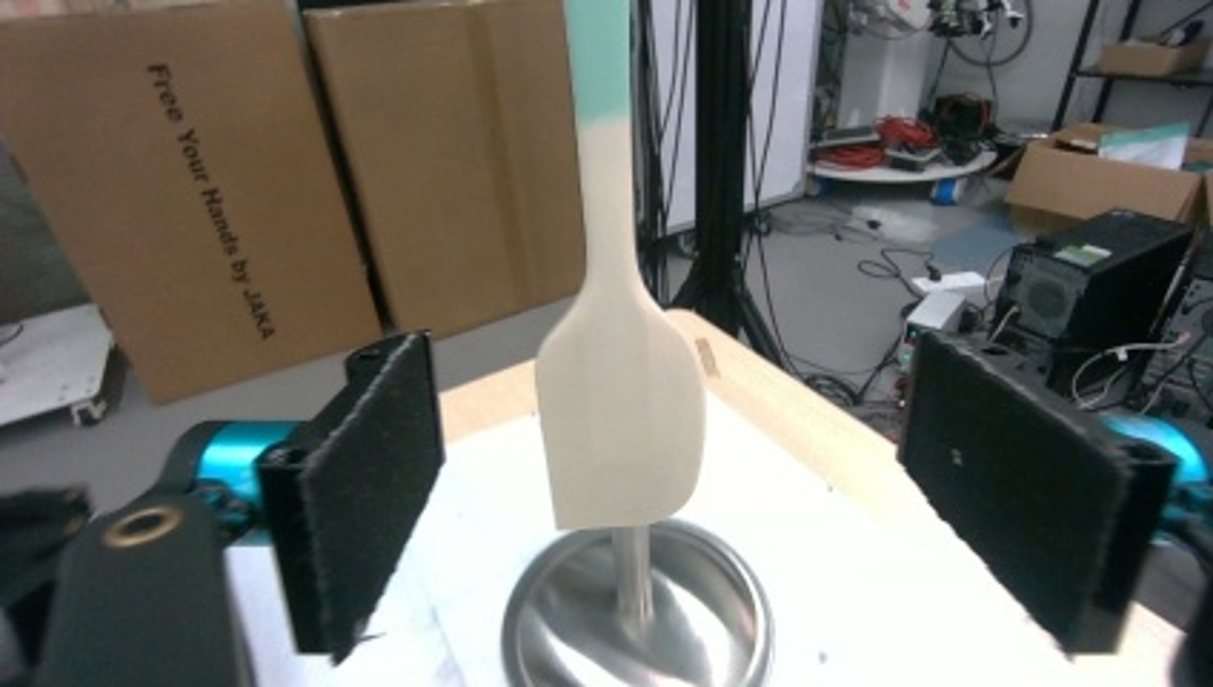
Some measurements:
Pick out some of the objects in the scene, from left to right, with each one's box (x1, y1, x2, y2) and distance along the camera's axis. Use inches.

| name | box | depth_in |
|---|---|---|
| brown cardboard box | [0, 0, 380, 401] | 56.7 |
| brown cardboard box | [306, 0, 584, 335] | 64.7 |
| metal bowl | [504, 521, 772, 687] | 13.0 |
| white wheeled cart | [807, 152, 996, 206] | 100.9 |
| red cable | [815, 143, 884, 169] | 104.7 |
| red cable | [875, 117, 935, 149] | 101.9 |
| black computer tower | [996, 209, 1193, 395] | 50.7 |
| brown cardboard box | [1007, 123, 1213, 232] | 83.1 |
| brown cardboard box | [1099, 40, 1210, 77] | 90.5 |
| black computer tower | [1130, 235, 1213, 427] | 52.4 |

